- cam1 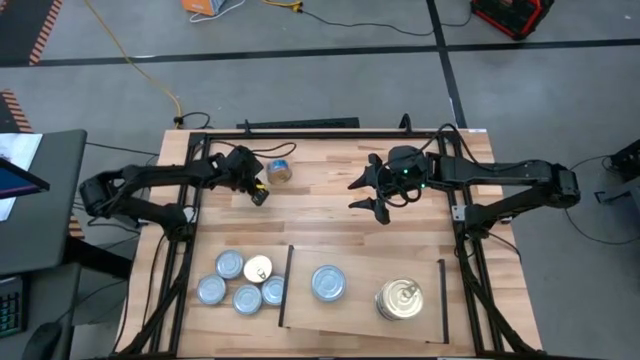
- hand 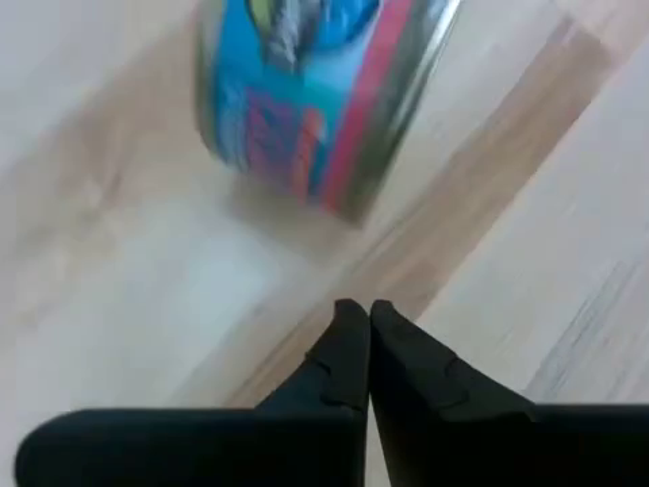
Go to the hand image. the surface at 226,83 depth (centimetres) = 9.7
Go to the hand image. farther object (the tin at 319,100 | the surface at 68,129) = surface at 68,129
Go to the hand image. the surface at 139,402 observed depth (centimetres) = 12.7
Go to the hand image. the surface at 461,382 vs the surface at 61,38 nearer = surface at 461,382
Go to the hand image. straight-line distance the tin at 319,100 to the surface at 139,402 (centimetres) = 10.0
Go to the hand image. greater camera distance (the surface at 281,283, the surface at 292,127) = surface at 281,283
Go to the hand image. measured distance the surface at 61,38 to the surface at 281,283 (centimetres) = 10.9
